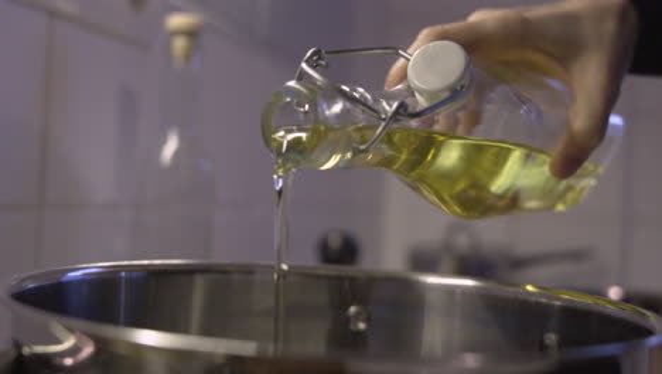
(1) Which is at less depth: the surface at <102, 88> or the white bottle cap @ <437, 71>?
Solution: white bottle cap @ <437, 71>
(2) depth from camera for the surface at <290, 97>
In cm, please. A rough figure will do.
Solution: 50
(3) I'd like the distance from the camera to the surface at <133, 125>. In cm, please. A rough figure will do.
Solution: 78
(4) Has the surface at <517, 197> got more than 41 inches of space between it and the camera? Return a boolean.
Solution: False
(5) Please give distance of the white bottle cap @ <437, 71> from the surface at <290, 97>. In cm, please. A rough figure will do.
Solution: 7
